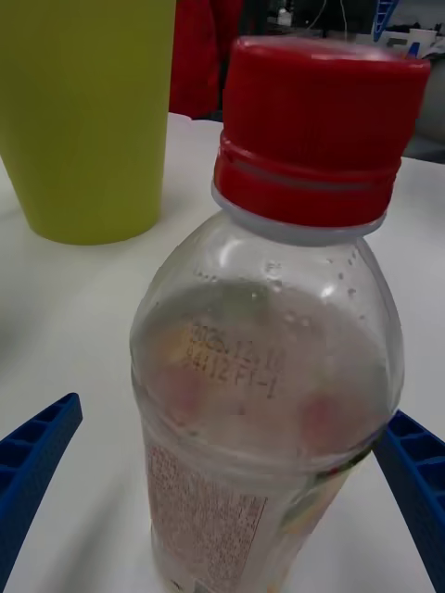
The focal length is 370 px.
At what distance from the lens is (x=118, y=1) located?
26.0cm

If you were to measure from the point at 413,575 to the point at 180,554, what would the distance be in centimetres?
13.4

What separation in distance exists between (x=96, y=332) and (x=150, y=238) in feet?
0.49

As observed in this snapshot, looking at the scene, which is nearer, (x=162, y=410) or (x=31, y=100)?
(x=162, y=410)

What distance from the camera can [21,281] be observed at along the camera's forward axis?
337mm

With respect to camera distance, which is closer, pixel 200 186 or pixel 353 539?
pixel 353 539

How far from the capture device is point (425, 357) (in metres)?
0.30

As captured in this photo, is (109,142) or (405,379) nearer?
(405,379)

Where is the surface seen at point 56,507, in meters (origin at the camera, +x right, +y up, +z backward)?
(-0.089, -0.112, -0.194)

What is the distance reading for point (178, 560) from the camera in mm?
131

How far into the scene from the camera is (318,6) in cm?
252.6

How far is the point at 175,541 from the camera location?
121mm

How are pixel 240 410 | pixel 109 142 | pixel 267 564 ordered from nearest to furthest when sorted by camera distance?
pixel 240 410, pixel 267 564, pixel 109 142

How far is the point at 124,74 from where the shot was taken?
11.64 inches

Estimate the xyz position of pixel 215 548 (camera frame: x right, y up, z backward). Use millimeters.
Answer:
(-2, -74, -107)

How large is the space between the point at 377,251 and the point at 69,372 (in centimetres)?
34.6

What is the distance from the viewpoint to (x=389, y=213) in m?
0.50

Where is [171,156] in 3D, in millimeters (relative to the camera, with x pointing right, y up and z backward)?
(-83, 240, -612)

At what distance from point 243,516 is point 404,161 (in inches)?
29.58

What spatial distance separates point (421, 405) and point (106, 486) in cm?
21.8

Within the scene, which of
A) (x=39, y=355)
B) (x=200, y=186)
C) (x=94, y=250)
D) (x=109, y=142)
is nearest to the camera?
(x=39, y=355)

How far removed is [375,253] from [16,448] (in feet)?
1.31

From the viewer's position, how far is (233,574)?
0.12m
